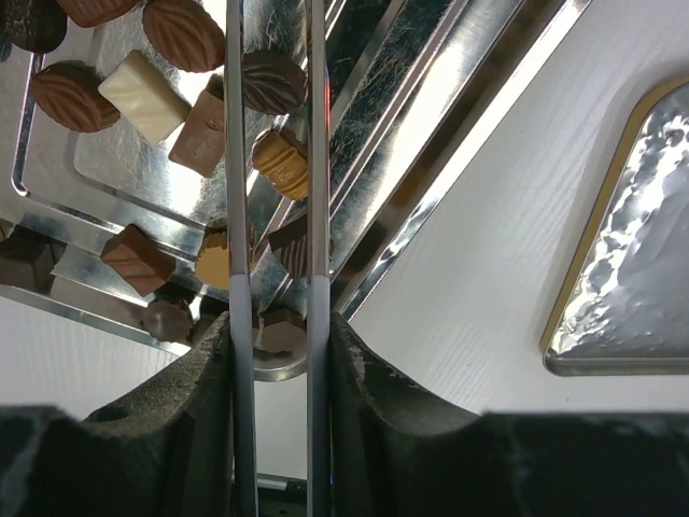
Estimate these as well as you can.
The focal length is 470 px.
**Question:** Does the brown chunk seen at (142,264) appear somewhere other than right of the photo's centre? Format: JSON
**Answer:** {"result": "yes"}

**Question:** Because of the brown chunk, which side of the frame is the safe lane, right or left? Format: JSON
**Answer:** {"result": "right"}

